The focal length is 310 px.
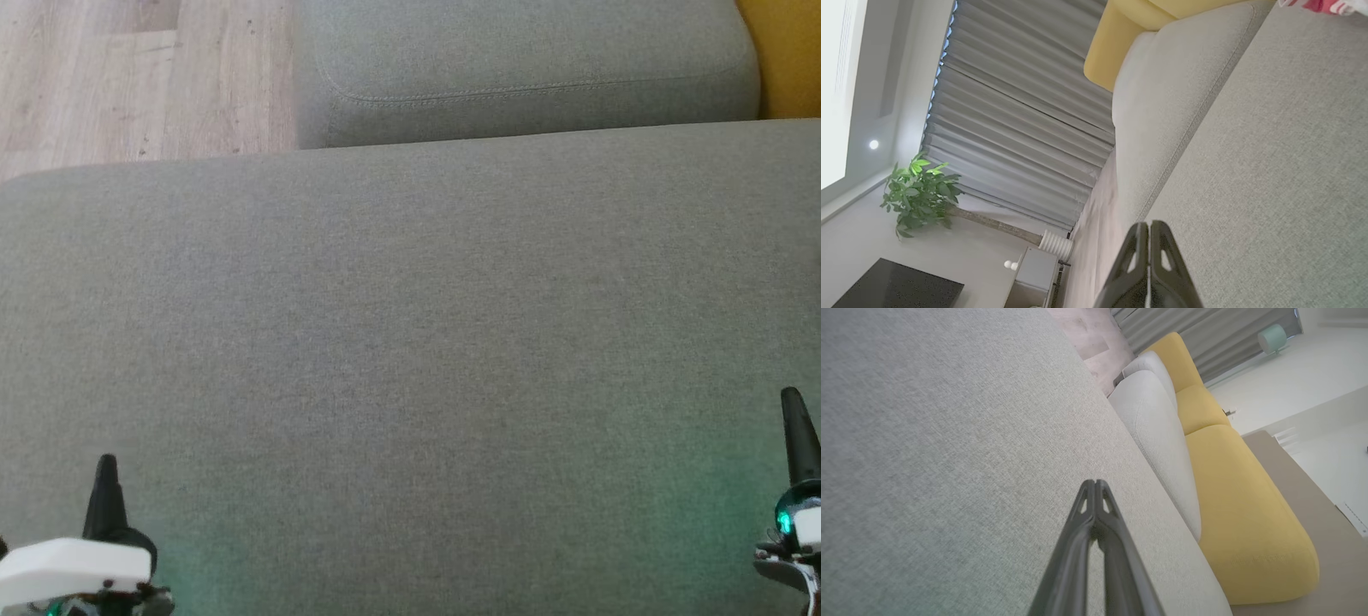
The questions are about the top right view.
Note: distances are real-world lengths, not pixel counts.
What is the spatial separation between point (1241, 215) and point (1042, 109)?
377.1cm

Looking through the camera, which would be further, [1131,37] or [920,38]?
[920,38]

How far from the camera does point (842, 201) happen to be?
3.334m

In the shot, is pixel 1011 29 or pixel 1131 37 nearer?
pixel 1131 37

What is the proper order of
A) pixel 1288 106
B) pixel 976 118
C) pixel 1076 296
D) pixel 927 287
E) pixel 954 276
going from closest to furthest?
1. pixel 1288 106
2. pixel 1076 296
3. pixel 927 287
4. pixel 954 276
5. pixel 976 118

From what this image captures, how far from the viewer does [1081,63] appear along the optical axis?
12.195 ft

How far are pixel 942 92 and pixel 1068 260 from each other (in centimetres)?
233.4

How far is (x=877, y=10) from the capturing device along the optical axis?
3089 millimetres

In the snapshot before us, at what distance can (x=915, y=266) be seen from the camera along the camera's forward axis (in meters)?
2.922

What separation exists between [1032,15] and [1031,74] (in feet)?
1.918

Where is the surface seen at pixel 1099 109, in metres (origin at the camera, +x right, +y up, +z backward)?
(0.071, 0.509, -3.844)

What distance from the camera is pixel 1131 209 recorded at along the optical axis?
0.682 m

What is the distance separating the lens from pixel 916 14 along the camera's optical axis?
3596 millimetres

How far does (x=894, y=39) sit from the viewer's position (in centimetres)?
344.1

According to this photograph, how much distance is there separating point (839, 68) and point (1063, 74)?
190.5 cm

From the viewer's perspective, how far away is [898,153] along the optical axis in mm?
4102

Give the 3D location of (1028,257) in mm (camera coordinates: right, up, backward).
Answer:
(-646, -1011, -3074)

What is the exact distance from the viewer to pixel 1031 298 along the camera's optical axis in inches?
110.57

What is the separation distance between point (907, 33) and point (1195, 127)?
377.9cm

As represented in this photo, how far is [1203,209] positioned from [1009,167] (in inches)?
158.19

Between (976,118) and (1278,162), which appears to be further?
(976,118)

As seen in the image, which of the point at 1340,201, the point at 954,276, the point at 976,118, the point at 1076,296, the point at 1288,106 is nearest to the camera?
the point at 1340,201

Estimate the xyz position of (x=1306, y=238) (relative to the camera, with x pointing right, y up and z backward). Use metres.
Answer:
(0.121, -0.047, -0.158)
